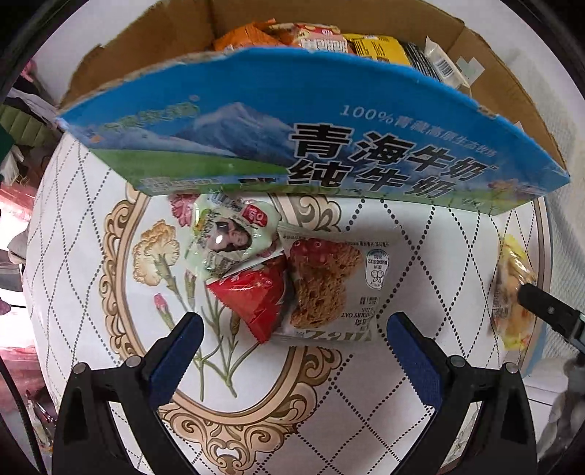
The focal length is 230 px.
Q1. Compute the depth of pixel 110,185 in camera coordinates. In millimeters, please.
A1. Pixel 110,185 sits about 151 mm away.

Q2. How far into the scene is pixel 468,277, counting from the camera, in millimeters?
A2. Pixel 468,277 sits about 153 mm away.

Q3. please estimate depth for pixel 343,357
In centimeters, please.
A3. I'd estimate 15 cm.

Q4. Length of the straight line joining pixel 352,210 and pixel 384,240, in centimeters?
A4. The distance is about 3 cm.

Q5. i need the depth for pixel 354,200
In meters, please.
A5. Its depth is about 0.16 m.

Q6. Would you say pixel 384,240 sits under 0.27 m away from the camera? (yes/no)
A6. yes

